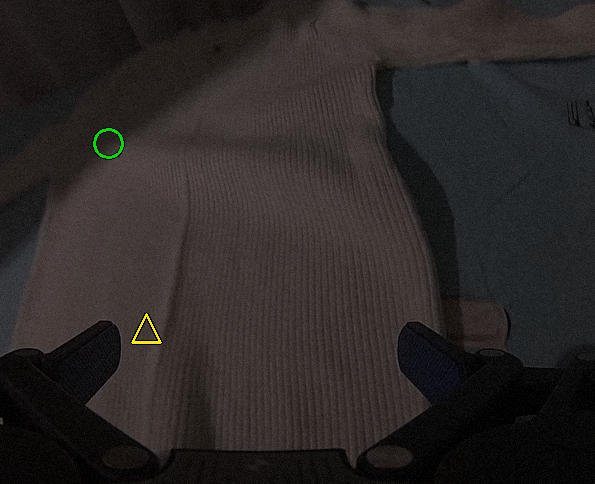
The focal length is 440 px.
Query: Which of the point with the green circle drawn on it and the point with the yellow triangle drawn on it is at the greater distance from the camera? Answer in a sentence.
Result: Of the point with the green circle drawn on it and the point with the yellow triangle drawn on it, the camera is farther from the point with the green circle drawn on it.
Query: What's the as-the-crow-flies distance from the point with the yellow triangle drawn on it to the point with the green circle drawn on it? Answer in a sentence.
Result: The point with the yellow triangle drawn on it and the point with the green circle drawn on it sit about 0.250 m from each other.
